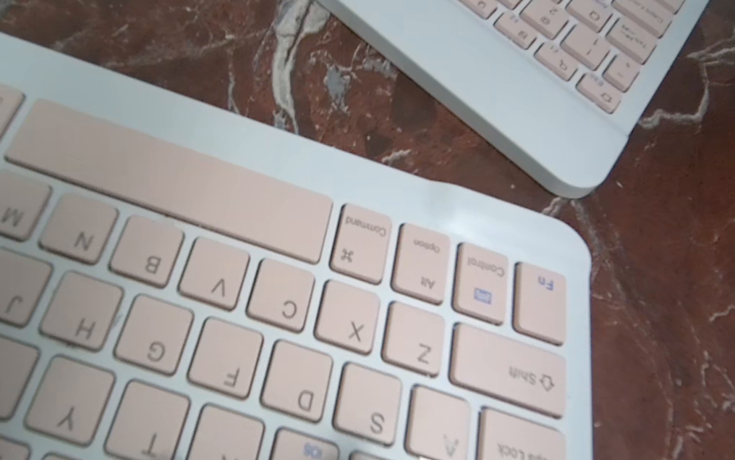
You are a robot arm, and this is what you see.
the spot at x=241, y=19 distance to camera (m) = 0.151
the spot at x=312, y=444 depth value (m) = 0.108
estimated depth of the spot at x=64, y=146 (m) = 0.113
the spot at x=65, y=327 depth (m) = 0.099
